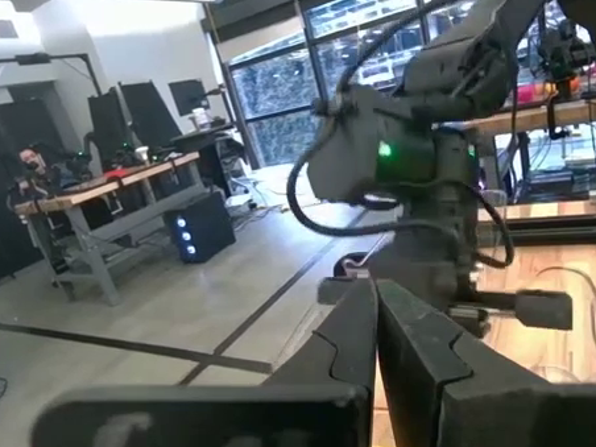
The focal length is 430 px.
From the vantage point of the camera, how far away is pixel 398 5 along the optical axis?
4436mm

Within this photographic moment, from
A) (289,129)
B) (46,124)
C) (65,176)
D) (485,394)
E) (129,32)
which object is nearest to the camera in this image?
(485,394)

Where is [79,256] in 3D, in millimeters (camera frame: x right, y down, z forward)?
(-1681, 256, 3475)

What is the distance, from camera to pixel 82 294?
370.7 centimetres

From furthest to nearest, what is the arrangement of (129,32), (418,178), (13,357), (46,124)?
(129,32) → (46,124) → (13,357) → (418,178)

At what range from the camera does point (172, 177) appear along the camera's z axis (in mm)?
3896

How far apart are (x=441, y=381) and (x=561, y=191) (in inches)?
106.11

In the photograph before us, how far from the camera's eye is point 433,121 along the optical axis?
0.279m

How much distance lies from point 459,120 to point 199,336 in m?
2.399

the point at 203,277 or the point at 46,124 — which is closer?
the point at 203,277

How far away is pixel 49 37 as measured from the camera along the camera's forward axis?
444.8 centimetres

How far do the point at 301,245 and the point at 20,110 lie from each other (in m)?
2.883

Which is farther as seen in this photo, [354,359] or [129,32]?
[129,32]

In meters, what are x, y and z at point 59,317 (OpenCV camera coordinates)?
(-1.783, 0.707, 3.386)

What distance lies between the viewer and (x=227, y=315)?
8.590 ft

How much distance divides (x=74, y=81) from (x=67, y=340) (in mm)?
2776

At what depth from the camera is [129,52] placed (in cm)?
479.5

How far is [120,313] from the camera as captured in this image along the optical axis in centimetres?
311.2

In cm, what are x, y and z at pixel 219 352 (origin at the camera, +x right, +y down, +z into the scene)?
(-39.9, 66.9, 225.7)

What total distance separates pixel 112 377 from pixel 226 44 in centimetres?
439.6

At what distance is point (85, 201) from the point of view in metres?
3.262

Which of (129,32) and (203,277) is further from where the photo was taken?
(129,32)

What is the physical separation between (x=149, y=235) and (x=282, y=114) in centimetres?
227.3
